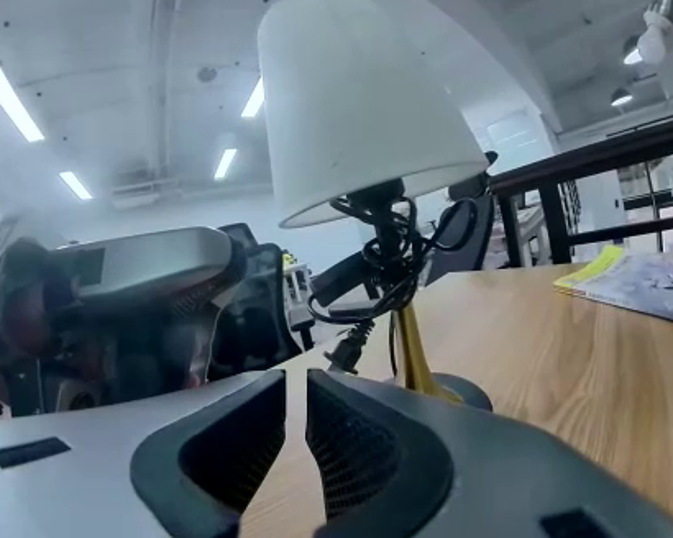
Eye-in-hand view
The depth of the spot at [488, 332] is 0.36 m.
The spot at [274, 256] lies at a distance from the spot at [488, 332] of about 0.94 m.
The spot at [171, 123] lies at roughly 3.14 m from the camera.
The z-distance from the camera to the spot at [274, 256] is 1.13 m.
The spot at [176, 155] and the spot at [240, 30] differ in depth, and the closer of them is the spot at [240, 30].
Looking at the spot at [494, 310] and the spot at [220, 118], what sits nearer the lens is the spot at [494, 310].
